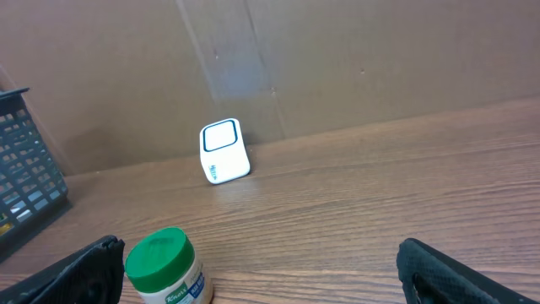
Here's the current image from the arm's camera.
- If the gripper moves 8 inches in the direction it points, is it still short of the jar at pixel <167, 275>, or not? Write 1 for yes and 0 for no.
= 0
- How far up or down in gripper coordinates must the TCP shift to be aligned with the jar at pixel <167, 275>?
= down 5.6 inches
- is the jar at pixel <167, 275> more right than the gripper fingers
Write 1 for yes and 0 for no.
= 0
